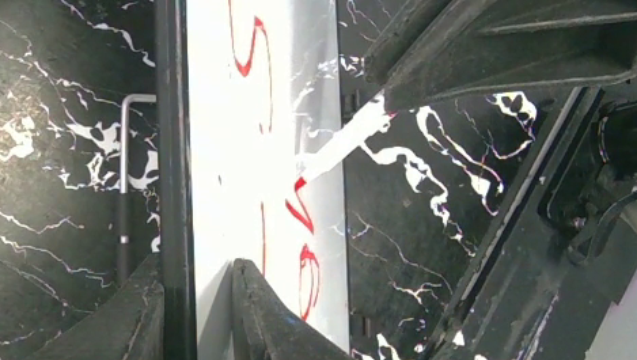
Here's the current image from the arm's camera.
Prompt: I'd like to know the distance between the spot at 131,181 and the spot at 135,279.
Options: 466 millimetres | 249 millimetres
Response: 249 millimetres

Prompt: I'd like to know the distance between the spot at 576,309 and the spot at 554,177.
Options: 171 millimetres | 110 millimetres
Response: 110 millimetres

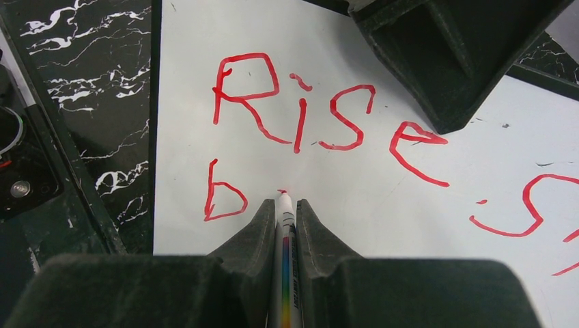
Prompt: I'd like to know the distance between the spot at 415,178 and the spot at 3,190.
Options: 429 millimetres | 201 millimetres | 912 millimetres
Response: 429 millimetres

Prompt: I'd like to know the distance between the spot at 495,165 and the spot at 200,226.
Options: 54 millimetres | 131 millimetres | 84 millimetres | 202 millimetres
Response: 202 millimetres

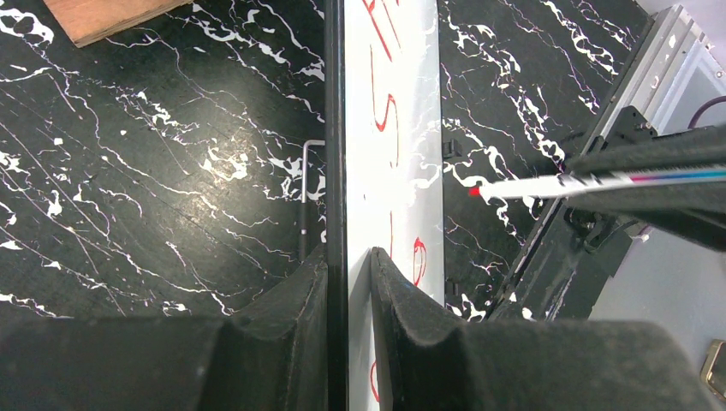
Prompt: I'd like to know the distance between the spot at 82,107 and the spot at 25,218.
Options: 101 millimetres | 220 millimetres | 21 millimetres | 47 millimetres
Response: 101 millimetres

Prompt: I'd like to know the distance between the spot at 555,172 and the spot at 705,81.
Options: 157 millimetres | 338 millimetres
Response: 338 millimetres

